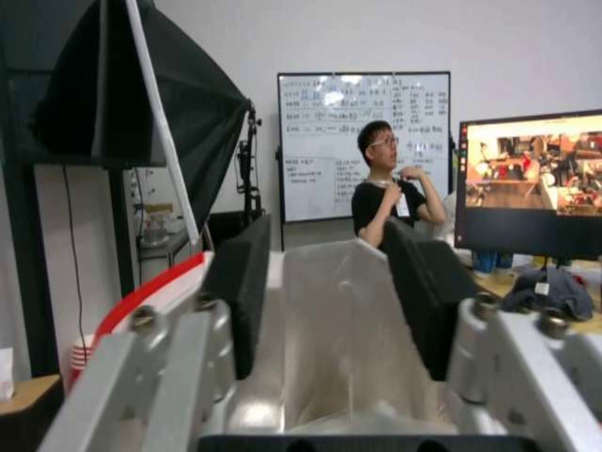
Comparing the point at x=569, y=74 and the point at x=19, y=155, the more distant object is the point at x=569, y=74.
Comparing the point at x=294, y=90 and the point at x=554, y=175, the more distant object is the point at x=294, y=90.
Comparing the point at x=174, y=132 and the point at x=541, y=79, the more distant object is the point at x=541, y=79.
